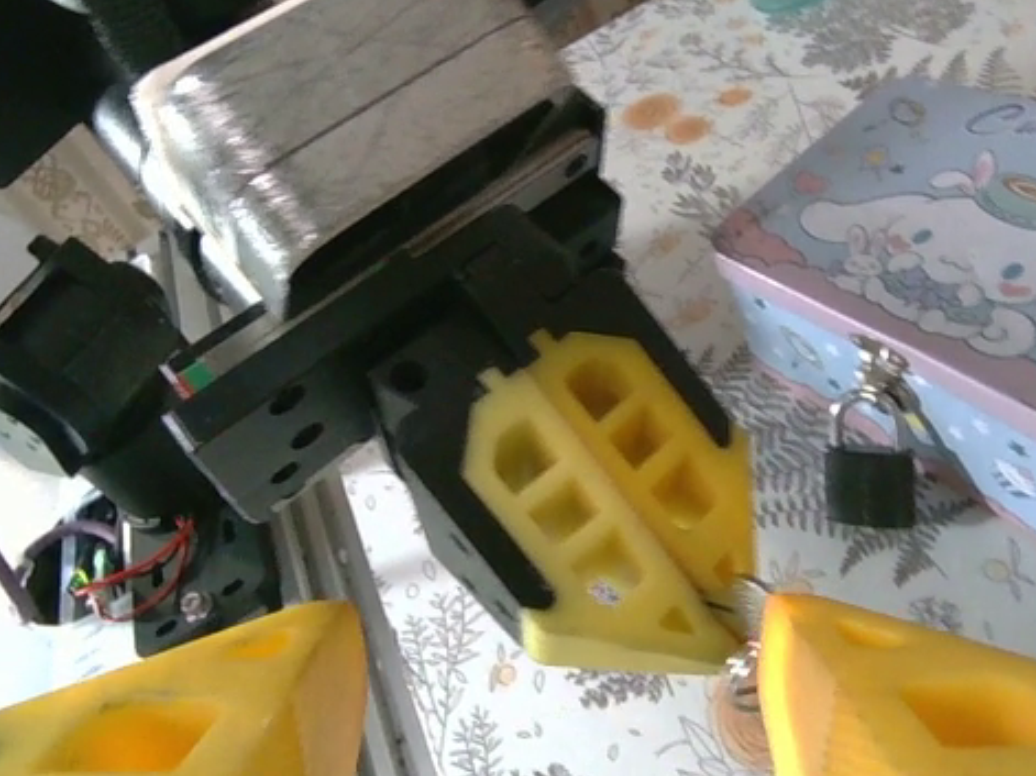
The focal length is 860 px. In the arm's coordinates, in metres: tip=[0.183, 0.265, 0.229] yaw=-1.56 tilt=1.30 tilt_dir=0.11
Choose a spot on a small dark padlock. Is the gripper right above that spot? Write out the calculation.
Small dark padlock: at (867, 473)
Where the gripper would land: below the image
Gap right in the image ~ 0.054 m
Gap up in the image ~ 0.143 m
Image right, in the arm's axes = (cos(yaw), sin(yaw)) = (cos(-1.56), sin(-1.56)) = (0.011, -1.000)
Image up, in the arm's axes = (-sin(yaw), cos(yaw)) = (1.000, 0.011)
Move = gap right * image right + gap up * image up = 0.054 * (0.011, -1.000) + 0.143 * (1.000, 0.011) = (0.144, -0.052) m
Goal = tip + move = (0.183, 0.265) + (0.144, -0.052) = (0.327, 0.213) m
Length of the move = sqrt(0.144**2 + (-0.052)**2) = 0.153 m
Lined up (within 0.02 m)? 0.153 >= 0.02, so no
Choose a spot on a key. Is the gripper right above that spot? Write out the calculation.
Key: at (740, 605)
Where the gripper would land: below the image
Gap right in the image ~ 0.014 m
Gap up in the image ~ 0.028 m
Image right, in the arm's axes = (cos(yaw), sin(yaw)) = (cos(-1.56), sin(-1.56)) = (0.011, -1.000)
Image up, in the arm's axes = (-sin(yaw), cos(yaw)) = (1.000, 0.011)
Move = gap right * image right + gap up * image up = 0.014 * (0.011, -1.000) + 0.028 * (1.000, 0.011) = (0.028, -0.014) m
Goal = tip + move = (0.183, 0.265) + (0.028, -0.014) = (0.211, 0.251) m
Length of the move = sqrt(0.028**2 + (-0.014)**2) = 0.031 m
Lined up (within 0.02 m)? 0.031 >= 0.02, so no
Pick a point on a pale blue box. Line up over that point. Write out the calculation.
Pale blue box: at (1008, 293)
Where the gripper would land: below the image
Gap right in the image ~ 0.110 m
Gap up in the image ~ 0.164 m
Image right, in the arm's axes = (cos(yaw), sin(yaw)) = (cos(-1.56), sin(-1.56)) = (0.011, -1.000)
Image up, in the arm's axes = (-sin(yaw), cos(yaw)) = (1.000, 0.011)
Move = gap right * image right + gap up * image up = 0.110 * (0.011, -1.000) + 0.164 * (1.000, 0.011) = (0.165, -0.108) m
Goal = tip + move = (0.183, 0.265) + (0.165, -0.108) = (0.348, 0.157) m
Length of the move = sqrt(0.165**2 + (-0.108)**2) = 0.197 m
Lined up before moving (within 0.02 m)? 0.197 >= 0.02, so no
